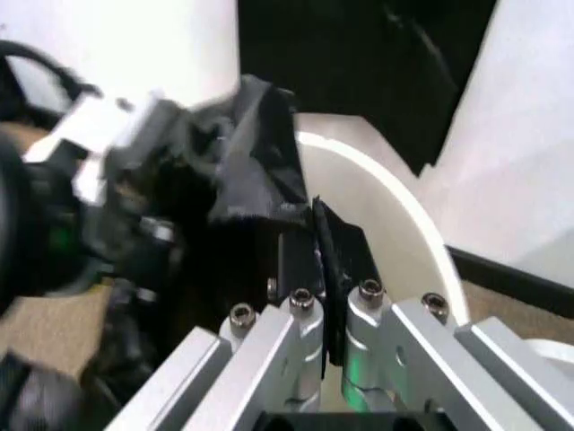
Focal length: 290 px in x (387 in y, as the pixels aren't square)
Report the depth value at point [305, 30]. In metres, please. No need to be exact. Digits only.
0.37
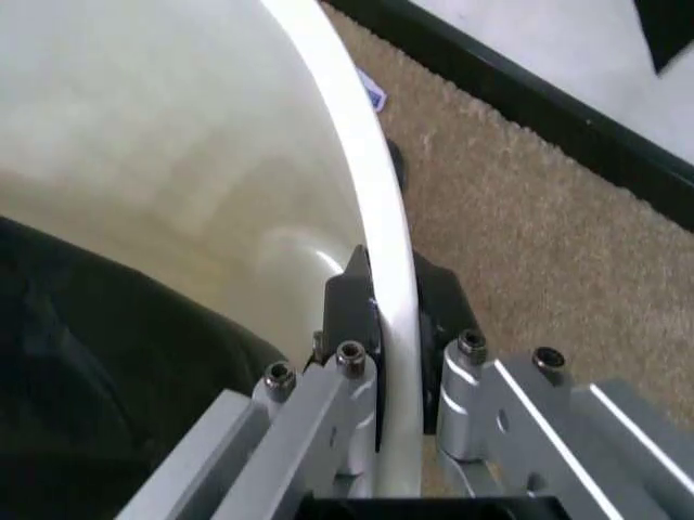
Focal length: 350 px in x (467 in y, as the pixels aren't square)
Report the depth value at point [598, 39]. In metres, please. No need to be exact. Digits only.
0.25
